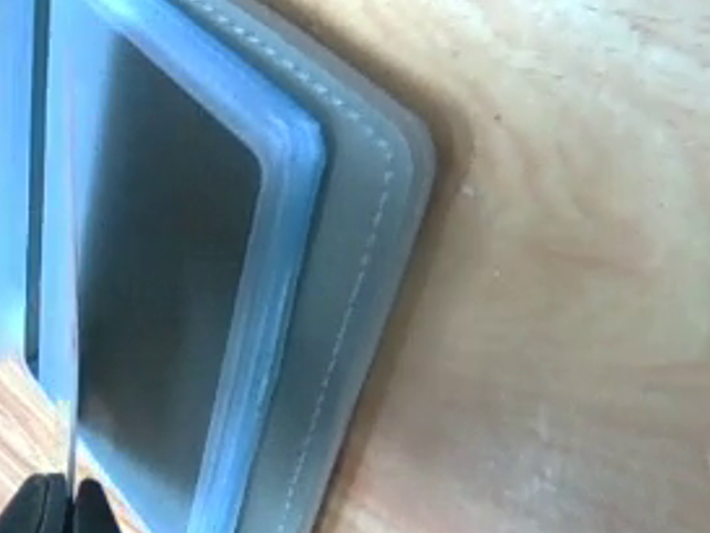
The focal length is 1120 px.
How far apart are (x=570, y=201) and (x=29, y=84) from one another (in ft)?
0.31

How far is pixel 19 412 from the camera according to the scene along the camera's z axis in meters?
0.25

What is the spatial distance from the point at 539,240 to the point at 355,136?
0.076 feet

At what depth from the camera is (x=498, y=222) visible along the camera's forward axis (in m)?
0.13

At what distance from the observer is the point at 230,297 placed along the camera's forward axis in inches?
5.84

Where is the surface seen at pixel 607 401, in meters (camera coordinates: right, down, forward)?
(0.026, 0.014, 0.124)

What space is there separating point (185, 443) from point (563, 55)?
0.280 feet

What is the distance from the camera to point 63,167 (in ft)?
0.56

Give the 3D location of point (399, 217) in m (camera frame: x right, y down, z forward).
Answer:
(0.004, -0.005, 0.128)

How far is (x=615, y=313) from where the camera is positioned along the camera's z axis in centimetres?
12.0

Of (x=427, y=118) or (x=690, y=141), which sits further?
(x=427, y=118)

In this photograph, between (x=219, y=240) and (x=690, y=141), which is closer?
(x=690, y=141)

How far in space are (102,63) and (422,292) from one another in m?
0.06

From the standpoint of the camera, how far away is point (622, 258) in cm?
11.7

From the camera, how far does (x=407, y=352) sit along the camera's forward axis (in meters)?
0.14

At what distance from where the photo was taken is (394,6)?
0.418 feet

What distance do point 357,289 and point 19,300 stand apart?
0.294 ft

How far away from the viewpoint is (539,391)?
0.429ft

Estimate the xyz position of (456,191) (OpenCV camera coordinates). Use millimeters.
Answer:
(10, -8, 130)

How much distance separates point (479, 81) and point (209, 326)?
0.05 meters
